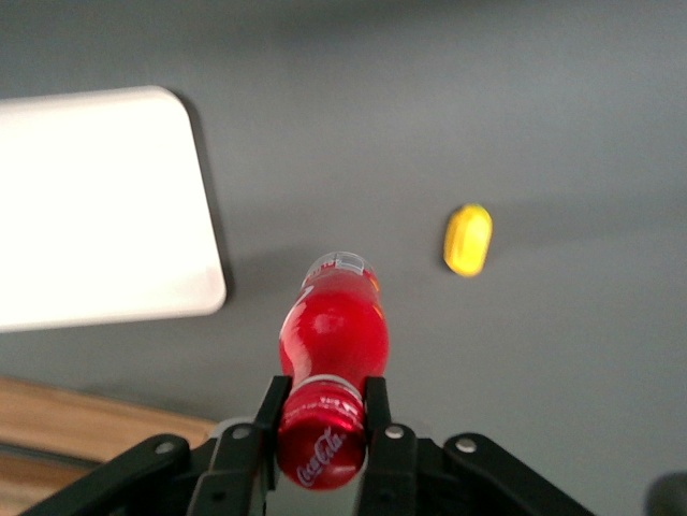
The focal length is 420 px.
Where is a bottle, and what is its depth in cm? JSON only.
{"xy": [335, 323], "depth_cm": 16.6}
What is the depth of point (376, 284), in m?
0.27
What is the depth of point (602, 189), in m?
0.49
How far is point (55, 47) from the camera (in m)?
0.43
